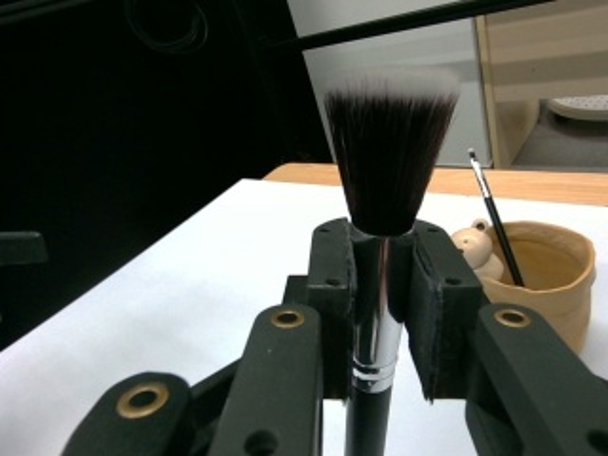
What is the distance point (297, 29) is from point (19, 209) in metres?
1.153

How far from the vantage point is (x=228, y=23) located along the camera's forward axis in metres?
1.519

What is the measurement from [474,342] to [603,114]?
1.931 metres

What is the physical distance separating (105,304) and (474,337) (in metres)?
0.538

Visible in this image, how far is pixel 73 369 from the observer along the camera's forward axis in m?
0.438

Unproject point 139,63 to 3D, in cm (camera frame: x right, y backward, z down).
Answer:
(-52.2, -137.0, -52.7)

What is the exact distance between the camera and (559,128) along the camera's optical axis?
5.737 feet

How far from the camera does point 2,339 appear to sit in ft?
3.868

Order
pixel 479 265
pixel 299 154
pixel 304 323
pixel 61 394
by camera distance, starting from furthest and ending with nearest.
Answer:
pixel 299 154
pixel 61 394
pixel 479 265
pixel 304 323

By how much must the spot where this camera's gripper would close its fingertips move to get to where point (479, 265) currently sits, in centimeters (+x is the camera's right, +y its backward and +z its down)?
(8.6, -12.7, 1.6)

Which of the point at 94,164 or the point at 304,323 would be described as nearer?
the point at 304,323

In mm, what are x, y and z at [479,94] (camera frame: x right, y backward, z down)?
(620, -1401, -473)

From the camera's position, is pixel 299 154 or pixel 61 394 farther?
pixel 299 154

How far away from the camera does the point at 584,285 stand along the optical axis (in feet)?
0.708

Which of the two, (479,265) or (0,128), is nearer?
(479,265)

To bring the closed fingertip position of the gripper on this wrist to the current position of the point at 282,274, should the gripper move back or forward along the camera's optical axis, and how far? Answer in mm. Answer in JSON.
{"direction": "forward", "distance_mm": 341}

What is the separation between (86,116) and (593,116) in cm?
183.9

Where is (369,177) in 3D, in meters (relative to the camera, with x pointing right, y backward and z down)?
(0.013, -0.078, -0.010)

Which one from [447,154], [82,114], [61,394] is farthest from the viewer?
[447,154]

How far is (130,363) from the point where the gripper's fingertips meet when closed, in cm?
37.8

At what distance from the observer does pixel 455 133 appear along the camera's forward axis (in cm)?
155.0

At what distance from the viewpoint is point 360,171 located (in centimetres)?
7.8

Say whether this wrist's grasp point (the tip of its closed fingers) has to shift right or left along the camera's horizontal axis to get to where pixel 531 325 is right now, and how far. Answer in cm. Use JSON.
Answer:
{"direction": "right", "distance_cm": 1.8}

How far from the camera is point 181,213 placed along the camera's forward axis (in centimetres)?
154.7

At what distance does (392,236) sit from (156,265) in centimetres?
53.2

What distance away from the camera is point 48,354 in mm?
478

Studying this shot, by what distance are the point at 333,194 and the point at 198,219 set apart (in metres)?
0.221
